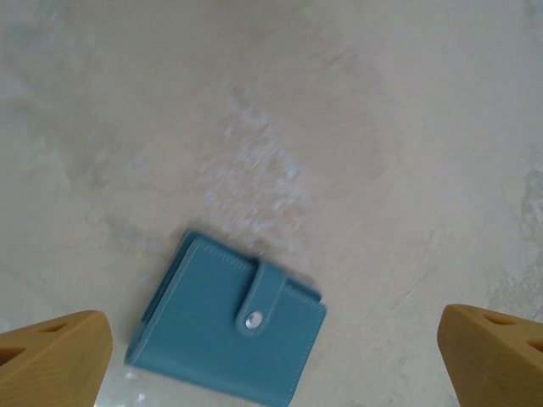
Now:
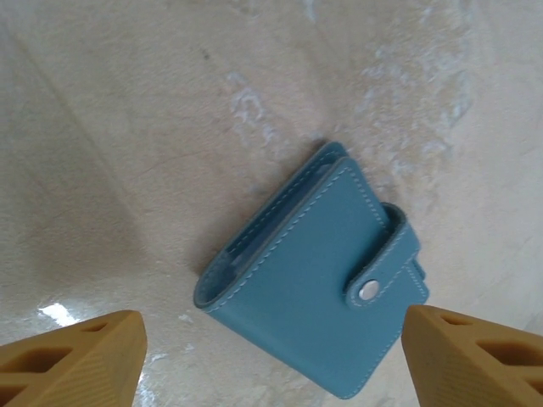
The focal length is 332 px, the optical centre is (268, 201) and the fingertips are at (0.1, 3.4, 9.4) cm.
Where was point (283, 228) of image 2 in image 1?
[165, 296]
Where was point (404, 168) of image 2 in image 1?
[264, 225]
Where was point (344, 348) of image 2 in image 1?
[258, 367]
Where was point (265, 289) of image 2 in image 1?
[168, 338]
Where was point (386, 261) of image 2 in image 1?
[258, 295]
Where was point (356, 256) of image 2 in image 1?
[236, 298]
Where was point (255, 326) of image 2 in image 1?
[171, 365]
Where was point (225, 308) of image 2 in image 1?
[142, 357]
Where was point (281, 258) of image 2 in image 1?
[171, 315]
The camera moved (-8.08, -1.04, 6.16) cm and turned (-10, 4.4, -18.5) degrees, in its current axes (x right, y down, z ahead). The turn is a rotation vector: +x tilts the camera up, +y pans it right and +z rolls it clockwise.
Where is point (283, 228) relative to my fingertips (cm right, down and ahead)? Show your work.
Match in image 1: (165, 296)
Lens distortion: small
Without the rotation = (165, 296) rotated by (10, -4.4, 18.5) degrees = (124, 197)
Shift in x = 124 - 283 = -159 px
Pixels from centre = 124 - 268 = -144 px
Depth = (focal length · move right - pixels from centre · move ahead) / shift = (332 · (-8.08) - (-144) · 6.16) / (-159) = (-2682.56 - (-887.04)) / (-159) = -1795.52 / (-159) = 11.3 cm
Right of the camera = (x - centre x) · depth / focal length = (283 - 268) · 11.3 / 332 = 0.5 cm
Down from the camera = (y - centre y) · depth / focal length = (228 - 201) · 11.3 / 332 = 0.9 cm
Offset = (right, down, depth) - fingertips = (0.5, 0.9, 11.3) - (0.1, 3.4, 9.4) = (0.4, -2.5, 1.9) cm
Between the fingers? no
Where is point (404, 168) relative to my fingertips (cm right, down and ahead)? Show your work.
Match in image 1: (264, 225)
Lens distortion: small
Without the rotation = (264, 225) rotated by (10, -4.4, 18.5) degrees = (241, 161)
Shift in x = 241 - 404 = -163 px
Pixels from centre = 241 - 268 = -27 px
Depth = (focal length · move right - pixels from centre · move ahead) / shift = (332 · (-8.08) - (-27) · 6.16) / (-163) = (-2682.56 - (-166.32)) / (-163) = -2516.24 / (-163) = 15.4 cm
Right of the camera = (x - centre x) · depth / focal length = (404 - 268) · 15.4 / 332 = 6.3 cm
Down from the camera = (y - centre y) · depth / focal length = (168 - 201) · 15.4 / 332 = -1.5 cm
Offset = (right, down, depth) - fingertips = (6.3, -1.5, 15.4) - (0.1, 3.4, 9.4) = (6.2, -4.9, 6.0) cm
Between the fingers? no
